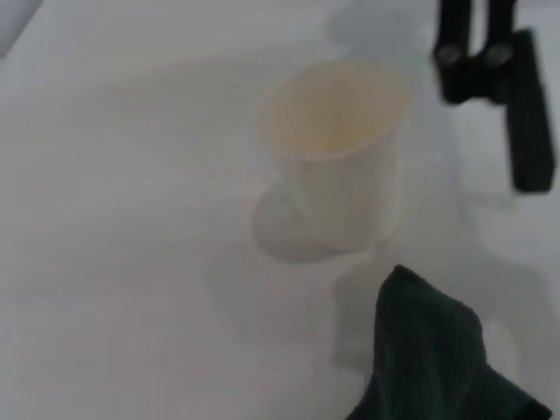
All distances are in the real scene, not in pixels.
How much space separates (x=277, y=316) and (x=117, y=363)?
88mm

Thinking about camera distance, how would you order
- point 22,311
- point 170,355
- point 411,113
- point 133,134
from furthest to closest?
point 133,134, point 411,113, point 22,311, point 170,355

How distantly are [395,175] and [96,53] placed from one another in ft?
1.240

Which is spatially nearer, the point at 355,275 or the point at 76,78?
the point at 355,275

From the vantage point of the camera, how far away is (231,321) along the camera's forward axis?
285 mm

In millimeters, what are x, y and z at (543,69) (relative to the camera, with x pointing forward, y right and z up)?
(366, 183, 97)

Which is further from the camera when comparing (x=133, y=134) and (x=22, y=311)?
(x=133, y=134)

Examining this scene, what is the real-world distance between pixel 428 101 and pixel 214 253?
181 mm

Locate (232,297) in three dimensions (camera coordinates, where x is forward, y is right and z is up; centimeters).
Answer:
(29.5, -2.3, -4.7)

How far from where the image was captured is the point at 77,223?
365mm

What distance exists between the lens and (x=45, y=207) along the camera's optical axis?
15.12 inches

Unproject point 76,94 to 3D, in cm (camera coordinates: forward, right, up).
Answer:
(48.3, -17.8, 10.6)

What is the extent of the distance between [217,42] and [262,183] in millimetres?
199

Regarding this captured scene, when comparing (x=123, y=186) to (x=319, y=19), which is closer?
(x=123, y=186)

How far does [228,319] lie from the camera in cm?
28.6

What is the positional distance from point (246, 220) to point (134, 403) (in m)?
0.123

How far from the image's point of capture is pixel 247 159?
0.371 meters

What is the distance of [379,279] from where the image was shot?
282mm

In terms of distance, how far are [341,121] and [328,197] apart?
50mm

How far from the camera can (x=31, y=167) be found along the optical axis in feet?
1.381

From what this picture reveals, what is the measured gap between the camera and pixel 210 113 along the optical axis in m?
0.418

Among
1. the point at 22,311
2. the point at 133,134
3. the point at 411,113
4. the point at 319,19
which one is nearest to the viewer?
the point at 22,311

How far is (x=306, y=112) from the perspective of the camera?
0.903 ft
